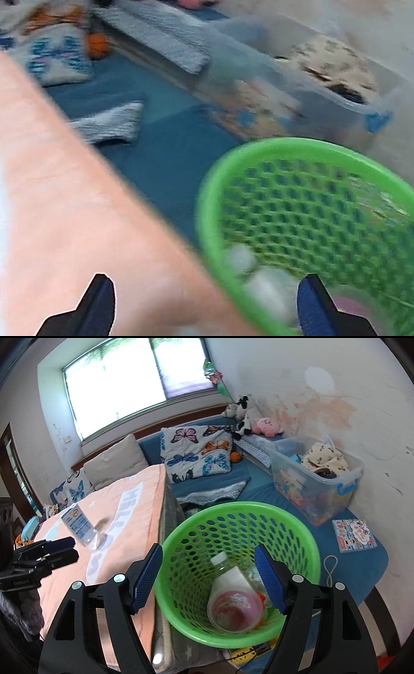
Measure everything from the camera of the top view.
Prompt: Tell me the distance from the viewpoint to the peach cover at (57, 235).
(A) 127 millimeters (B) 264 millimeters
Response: B

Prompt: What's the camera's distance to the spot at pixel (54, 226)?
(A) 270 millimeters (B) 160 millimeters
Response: A

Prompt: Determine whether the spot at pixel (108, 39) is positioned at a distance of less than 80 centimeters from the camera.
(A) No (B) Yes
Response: A

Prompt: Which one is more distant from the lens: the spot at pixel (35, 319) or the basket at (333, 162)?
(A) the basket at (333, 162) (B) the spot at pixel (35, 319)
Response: A

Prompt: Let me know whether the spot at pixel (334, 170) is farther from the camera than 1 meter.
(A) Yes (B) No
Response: B

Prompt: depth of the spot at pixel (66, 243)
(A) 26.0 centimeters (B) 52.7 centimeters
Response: A

